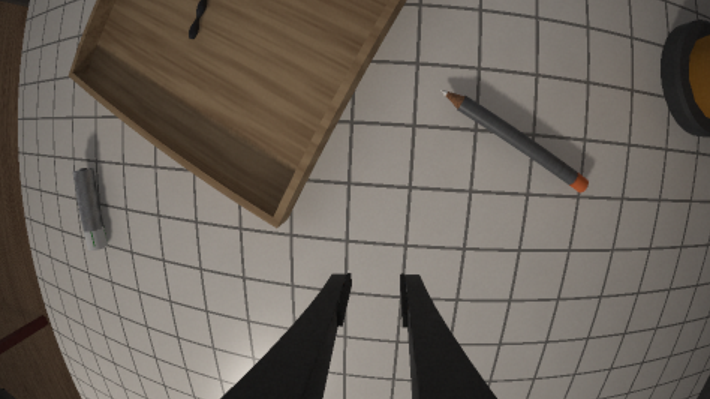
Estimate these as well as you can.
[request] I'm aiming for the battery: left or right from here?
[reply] left
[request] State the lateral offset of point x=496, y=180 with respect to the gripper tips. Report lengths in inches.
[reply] right 2.9
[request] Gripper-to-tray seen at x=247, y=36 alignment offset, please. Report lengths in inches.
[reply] left 3.5, up 4.6
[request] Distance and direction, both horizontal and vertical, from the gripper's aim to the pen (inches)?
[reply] right 3.2, up 1.9
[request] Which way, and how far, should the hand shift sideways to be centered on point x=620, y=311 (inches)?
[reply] right 7.5
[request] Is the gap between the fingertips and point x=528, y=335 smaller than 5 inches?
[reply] No.
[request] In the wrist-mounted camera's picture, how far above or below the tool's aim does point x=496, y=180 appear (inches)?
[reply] up 0.9
